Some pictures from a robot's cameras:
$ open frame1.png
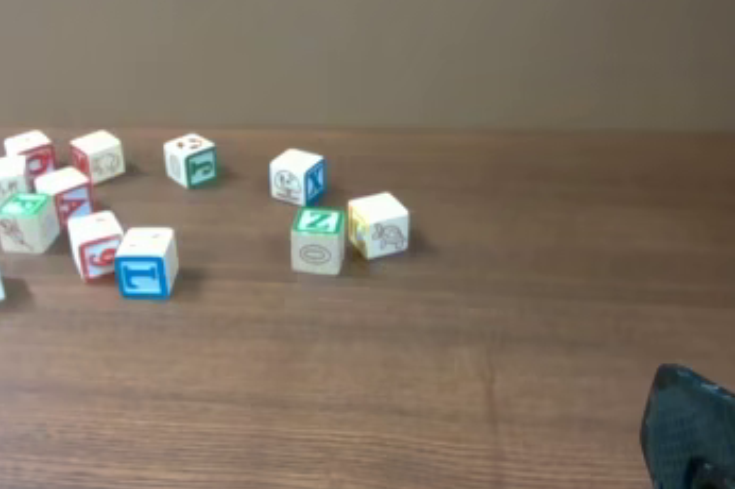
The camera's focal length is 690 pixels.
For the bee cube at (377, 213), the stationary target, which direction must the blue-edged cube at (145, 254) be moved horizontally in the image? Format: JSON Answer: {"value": "right"}
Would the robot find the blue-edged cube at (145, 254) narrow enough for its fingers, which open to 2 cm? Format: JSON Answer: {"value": false}
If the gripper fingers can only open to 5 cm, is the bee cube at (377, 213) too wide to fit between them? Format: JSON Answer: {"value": false}
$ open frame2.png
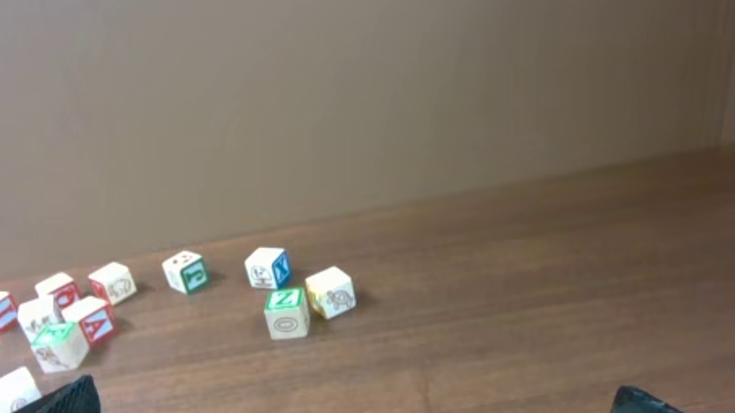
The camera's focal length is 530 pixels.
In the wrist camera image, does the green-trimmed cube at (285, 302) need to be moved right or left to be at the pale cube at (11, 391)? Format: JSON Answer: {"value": "left"}
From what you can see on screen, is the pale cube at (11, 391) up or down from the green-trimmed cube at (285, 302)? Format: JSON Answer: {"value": "down"}
